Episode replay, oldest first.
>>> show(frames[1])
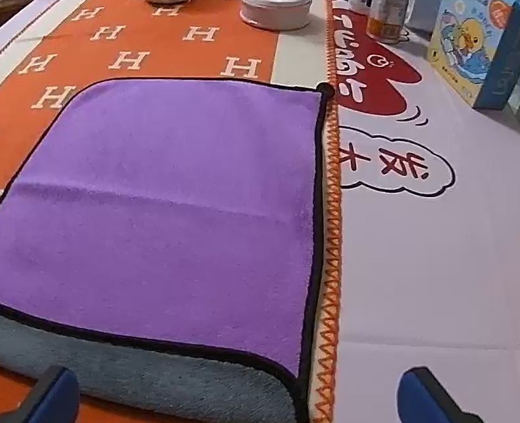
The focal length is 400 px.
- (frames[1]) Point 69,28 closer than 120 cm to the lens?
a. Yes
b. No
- a
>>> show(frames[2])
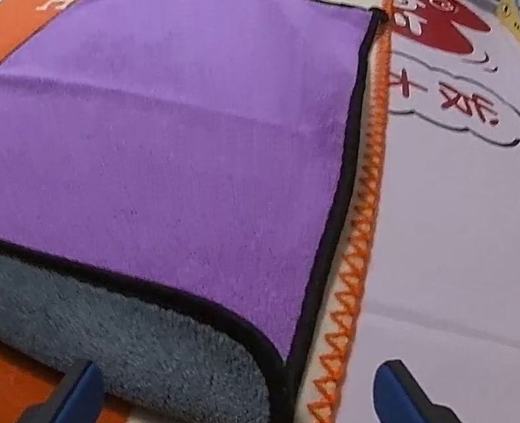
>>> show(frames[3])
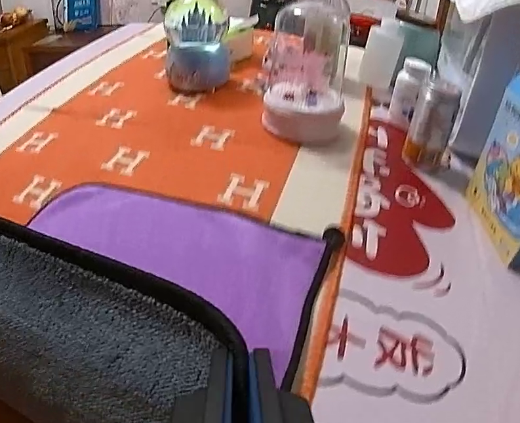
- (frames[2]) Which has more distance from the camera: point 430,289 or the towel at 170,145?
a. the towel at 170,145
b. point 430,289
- a
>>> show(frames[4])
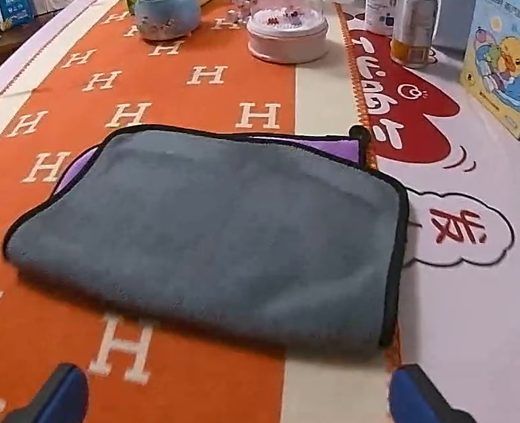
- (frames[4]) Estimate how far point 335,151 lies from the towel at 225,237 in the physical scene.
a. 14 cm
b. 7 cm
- a
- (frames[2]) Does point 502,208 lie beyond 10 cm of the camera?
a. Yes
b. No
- a
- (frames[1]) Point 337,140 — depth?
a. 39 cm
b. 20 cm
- a
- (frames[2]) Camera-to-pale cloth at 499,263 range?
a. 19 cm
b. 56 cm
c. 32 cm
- a
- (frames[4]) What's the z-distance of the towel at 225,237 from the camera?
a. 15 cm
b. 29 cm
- b
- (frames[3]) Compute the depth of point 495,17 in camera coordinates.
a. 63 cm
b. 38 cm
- b
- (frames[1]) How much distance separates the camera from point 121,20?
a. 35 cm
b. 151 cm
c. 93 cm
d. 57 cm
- d
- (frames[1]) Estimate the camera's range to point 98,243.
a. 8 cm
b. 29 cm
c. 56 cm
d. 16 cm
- b
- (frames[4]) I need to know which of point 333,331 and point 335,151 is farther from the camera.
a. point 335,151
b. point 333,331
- a
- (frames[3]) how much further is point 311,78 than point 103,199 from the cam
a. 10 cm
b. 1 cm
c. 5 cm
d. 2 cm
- a
